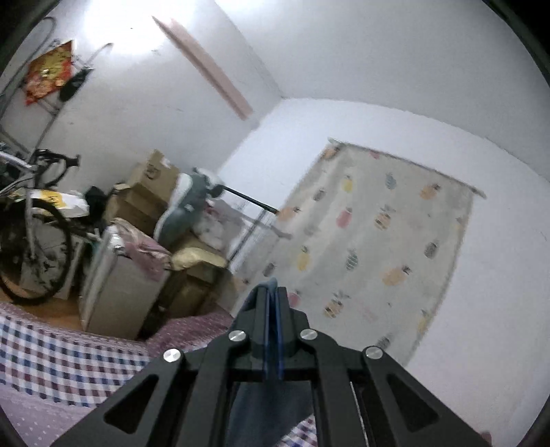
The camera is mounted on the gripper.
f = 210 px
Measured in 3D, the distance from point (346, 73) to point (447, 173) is 126 cm.
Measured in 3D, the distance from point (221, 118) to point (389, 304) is 210 cm.
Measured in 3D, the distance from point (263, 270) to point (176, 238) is 61 cm.
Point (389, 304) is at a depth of 96 cm.
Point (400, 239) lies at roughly 106 cm from the camera.
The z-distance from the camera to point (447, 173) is 105 cm.
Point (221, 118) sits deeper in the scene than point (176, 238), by 56 cm.
